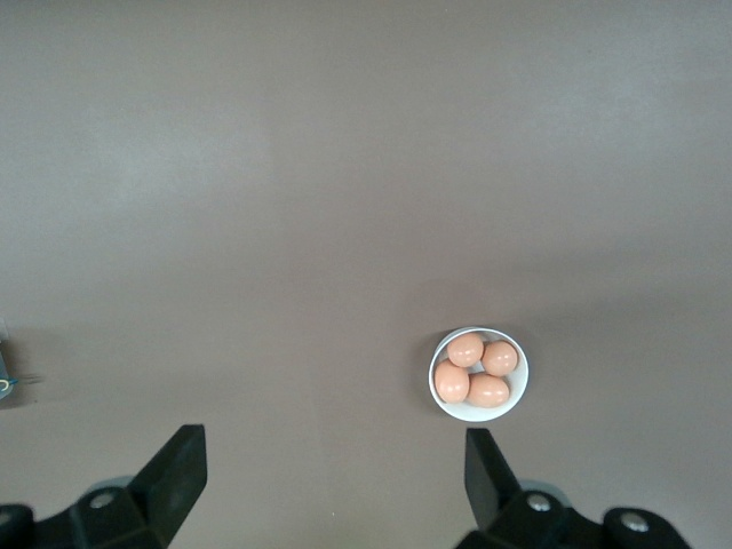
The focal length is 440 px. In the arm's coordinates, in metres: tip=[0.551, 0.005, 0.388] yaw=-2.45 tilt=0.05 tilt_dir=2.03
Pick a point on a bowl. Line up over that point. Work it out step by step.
Bowl: at (463, 411)
Going straight down, the gripper lands at: (360, 272)
Offset right in the image ≈ 0.122 m
Offset up in the image ≈ -0.163 m
Image right, in the arm's axes = (cos(yaw), sin(yaw)) = (cos(-2.45), sin(-2.45)) = (-0.770, -0.638)
Image up, in the arm's axes = (-sin(yaw), cos(yaw)) = (0.638, -0.770)
Move = offset right × image right + offset up × image up = 0.122 × (-0.770, -0.638) + (-0.163) × (0.638, -0.770) = (-0.198, 0.048) m
Goal = tip + move = (0.551, 0.005) + (-0.198, 0.048) = (0.353, 0.053) m
Length of the move = √((-0.198)² + 0.048²) = 0.204 m
Lined up before moving (within 0.02 m)? 0.204 ≥ 0.02, so no
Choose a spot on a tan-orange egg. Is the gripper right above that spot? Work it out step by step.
Tan-orange egg: at (488, 389)
Going straight down, the gripper lands at: (360, 272)
Offset right in the image ≈ 0.145 m
Offset up in the image ≈ -0.126 m
Image right, in the arm's axes = (cos(yaw), sin(yaw)) = (cos(-2.45), sin(-2.45)) = (-0.770, -0.638)
Image up, in the arm's axes = (-sin(yaw), cos(yaw)) = (0.638, -0.770)
Move = offset right × image right + offset up × image up = 0.145 × (-0.770, -0.638) + (-0.126) × (0.638, -0.770) = (-0.192, 0.005) m
Goal = tip + move = (0.551, 0.005) + (-0.192, 0.005) = (0.359, 0.010) m
Length of the move = √((-0.192)² + 0.005²) = 0.192 m
Lined up (within 0.02 m)? 0.192 ≥ 0.02, so no
